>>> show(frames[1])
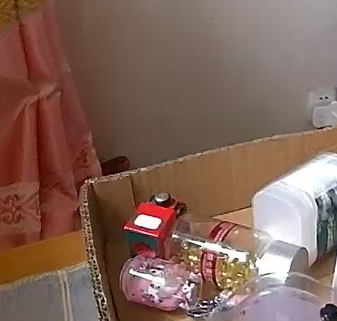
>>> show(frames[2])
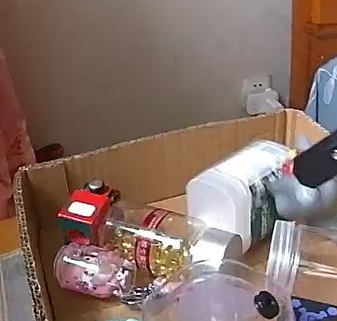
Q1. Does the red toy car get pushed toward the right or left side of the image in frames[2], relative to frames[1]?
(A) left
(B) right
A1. A

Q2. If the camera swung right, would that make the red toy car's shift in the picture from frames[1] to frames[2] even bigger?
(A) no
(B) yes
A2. B

